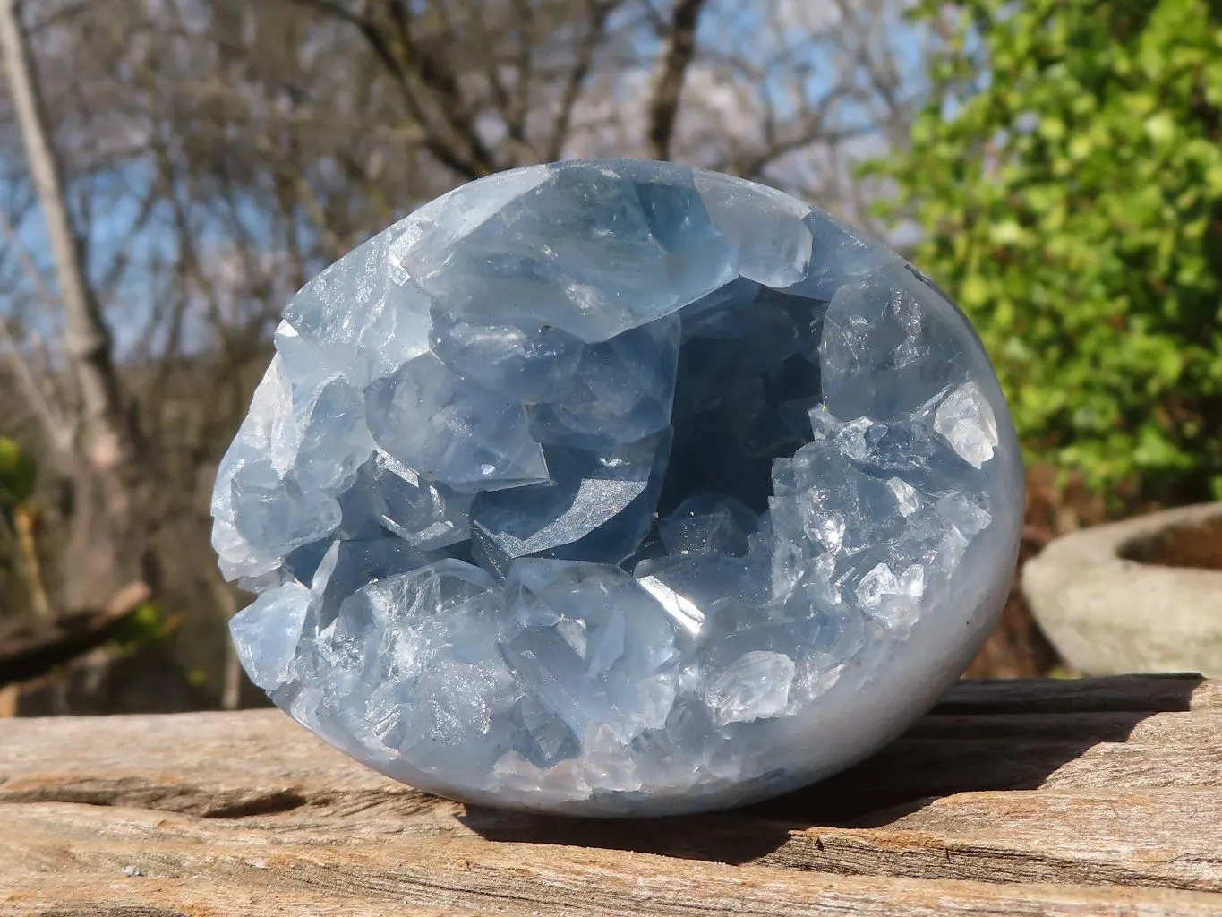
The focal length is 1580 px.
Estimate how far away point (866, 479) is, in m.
0.205
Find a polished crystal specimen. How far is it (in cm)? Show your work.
Pixel: (616, 492)
Edge pixels: (219, 516), (1020, 467)
Size in the image = sqrt((1020 - 219)^2 + (516 - 467)^2) = 802 px
Real size ≈ 10.5 cm
Depth = focal length * real size / size in the image = 1580 * 10.5 / 802 = 20.7 cm
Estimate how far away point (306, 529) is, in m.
0.214
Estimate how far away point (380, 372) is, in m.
0.206
